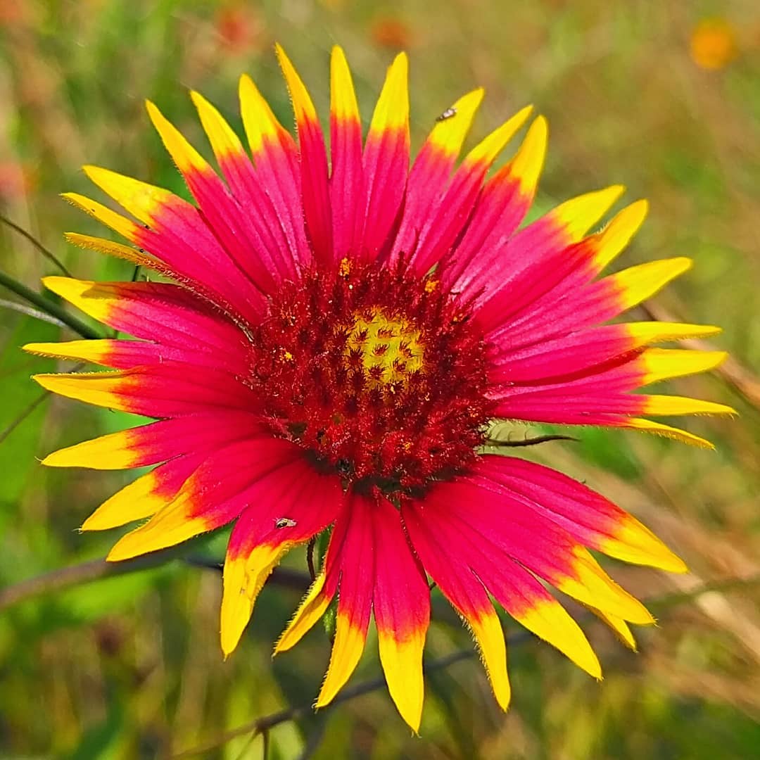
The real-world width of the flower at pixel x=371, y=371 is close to 5.6cm.
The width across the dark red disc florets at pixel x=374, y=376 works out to 2.0cm.
